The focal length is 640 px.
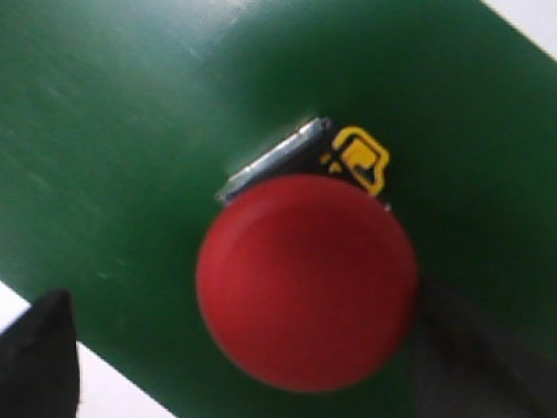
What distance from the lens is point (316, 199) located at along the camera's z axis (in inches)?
4.56

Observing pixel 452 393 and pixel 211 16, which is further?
pixel 211 16

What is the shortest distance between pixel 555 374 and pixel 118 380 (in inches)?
8.88

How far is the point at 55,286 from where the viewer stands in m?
0.19

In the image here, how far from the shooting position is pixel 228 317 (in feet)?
0.38

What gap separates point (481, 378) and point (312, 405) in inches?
4.59

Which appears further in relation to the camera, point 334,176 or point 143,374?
point 143,374

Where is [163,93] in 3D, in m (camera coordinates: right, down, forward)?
(-0.032, -0.032, 0.175)

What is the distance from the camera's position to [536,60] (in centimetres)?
17.0

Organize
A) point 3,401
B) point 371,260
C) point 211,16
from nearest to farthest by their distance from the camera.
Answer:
point 3,401 → point 371,260 → point 211,16

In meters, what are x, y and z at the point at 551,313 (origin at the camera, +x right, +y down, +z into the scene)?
(0.075, 0.029, 0.189)

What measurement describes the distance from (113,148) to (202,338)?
0.06 m

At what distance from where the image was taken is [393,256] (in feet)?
0.38

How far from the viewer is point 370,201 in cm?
12.0

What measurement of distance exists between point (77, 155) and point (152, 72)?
0.106 ft

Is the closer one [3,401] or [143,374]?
[3,401]

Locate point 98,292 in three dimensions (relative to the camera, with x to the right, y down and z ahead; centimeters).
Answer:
(-5.3, 2.5, 19.1)

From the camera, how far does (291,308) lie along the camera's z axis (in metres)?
0.11

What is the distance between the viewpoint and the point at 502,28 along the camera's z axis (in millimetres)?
168

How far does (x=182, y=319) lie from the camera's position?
0.632 feet

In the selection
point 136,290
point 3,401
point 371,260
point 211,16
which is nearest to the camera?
point 3,401

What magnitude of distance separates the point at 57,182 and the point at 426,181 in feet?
0.34

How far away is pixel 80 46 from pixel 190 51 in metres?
0.03
